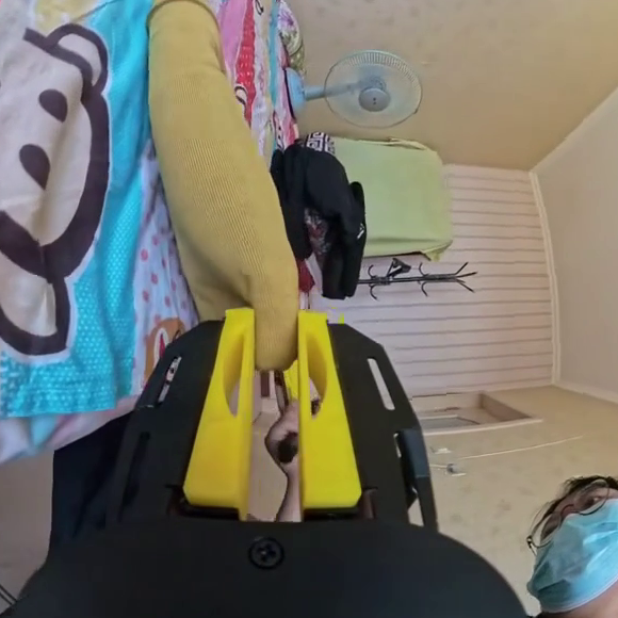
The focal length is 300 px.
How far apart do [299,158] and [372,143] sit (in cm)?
194.3

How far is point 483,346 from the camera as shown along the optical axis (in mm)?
2667

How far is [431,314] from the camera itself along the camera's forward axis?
8.820 ft

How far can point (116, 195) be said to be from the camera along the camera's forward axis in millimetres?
188

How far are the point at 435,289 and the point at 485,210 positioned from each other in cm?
101.2

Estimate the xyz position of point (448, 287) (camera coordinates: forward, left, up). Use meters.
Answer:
(2.680, -1.305, 0.210)

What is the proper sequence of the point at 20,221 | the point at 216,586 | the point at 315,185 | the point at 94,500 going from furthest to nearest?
the point at 315,185 > the point at 94,500 > the point at 20,221 > the point at 216,586

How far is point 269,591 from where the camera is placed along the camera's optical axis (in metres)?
0.038

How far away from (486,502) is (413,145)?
2.710 m

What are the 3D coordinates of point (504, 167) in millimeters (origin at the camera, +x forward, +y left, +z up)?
(2672, -2112, 1505)

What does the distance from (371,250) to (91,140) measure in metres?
2.458

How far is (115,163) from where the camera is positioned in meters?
0.182

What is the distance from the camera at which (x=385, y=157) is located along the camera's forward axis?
242.3 cm

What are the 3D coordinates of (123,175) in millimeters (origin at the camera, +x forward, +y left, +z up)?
(193, 141, 106)

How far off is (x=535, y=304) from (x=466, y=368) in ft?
3.322

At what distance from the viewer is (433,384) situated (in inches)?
106.48

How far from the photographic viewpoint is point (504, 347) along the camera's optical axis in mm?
2652

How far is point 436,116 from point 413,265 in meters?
1.279

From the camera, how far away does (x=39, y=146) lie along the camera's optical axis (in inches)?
4.10

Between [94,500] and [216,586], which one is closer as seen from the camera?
[216,586]

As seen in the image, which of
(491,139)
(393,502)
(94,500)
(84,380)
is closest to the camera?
(393,502)

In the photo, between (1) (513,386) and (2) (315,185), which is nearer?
(2) (315,185)

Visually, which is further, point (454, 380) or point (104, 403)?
point (454, 380)
